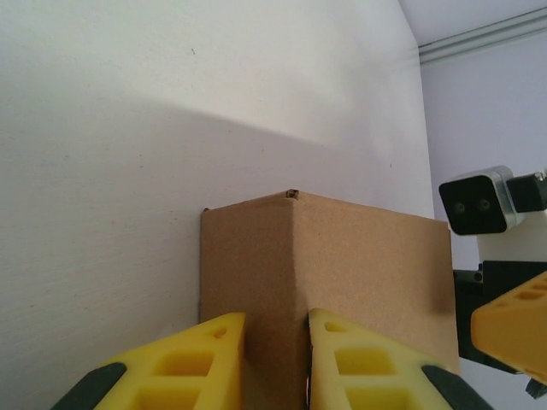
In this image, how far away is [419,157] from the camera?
1.821 ft

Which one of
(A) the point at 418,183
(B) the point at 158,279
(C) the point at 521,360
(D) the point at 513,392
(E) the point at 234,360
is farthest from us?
(D) the point at 513,392

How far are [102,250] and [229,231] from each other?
0.114 feet

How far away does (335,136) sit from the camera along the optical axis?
231 millimetres

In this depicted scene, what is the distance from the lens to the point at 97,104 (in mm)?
86

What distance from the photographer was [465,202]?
23.4 centimetres

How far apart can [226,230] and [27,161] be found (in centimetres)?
5.3

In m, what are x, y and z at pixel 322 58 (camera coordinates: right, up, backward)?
(0.035, 0.097, -0.222)

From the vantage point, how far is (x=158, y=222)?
99 mm

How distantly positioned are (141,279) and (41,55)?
0.060 metres

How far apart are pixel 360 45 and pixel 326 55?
96 millimetres

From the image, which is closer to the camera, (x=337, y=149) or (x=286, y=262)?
(x=286, y=262)

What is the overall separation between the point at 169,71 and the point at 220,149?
0.032 meters

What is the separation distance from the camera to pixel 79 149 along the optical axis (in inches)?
3.19

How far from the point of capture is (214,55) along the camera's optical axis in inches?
5.00

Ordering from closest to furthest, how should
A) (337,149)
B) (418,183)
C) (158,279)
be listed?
1. (158,279)
2. (337,149)
3. (418,183)

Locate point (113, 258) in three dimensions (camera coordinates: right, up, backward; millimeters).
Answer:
(-41, -14, -86)

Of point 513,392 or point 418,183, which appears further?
point 513,392

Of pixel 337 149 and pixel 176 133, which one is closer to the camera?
pixel 176 133

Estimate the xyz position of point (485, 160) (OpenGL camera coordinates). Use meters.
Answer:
(0.437, 0.091, -0.675)

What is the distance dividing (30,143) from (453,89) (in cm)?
79.9

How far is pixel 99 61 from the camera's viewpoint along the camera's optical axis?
87mm

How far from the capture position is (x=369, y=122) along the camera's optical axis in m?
0.308
